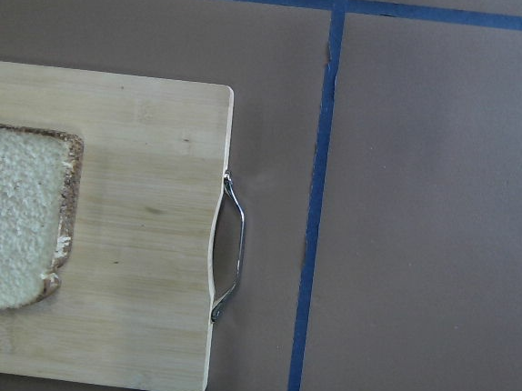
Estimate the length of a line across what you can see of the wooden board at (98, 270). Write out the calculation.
Real span ≈ 24.4 cm
Endpoints: (88, 383), (117, 74)
Apparent span = √((117 − 88)² + (383 − 74)²) = 310 px
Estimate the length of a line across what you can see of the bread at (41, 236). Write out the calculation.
Real span ≈ 12.9 cm
Endpoints: (41, 129), (41, 298)
Apparent span = 298 − 129 = 169 px
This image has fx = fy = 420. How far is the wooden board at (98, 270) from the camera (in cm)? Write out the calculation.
Depth = focal length × real span ÷ apparent span = 420 × 24.4 ÷ 310 = 33.1 cm
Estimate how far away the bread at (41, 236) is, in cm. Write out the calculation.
Depth = focal length × real span ÷ apparent span = 420 × 12.9 ÷ 169 = 32.1 cm
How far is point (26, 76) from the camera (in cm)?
31.9
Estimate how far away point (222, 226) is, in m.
0.333
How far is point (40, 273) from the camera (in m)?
0.322
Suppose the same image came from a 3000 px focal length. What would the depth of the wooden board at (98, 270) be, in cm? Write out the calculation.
Depth = focal length × real span ÷ apparent span = 3000 × 24.4 ÷ 310 = 236.1 cm
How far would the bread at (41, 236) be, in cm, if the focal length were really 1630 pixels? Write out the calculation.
Depth = focal length × real span ÷ apparent span = 1630 × 12.9 ÷ 169 = 124.4 cm
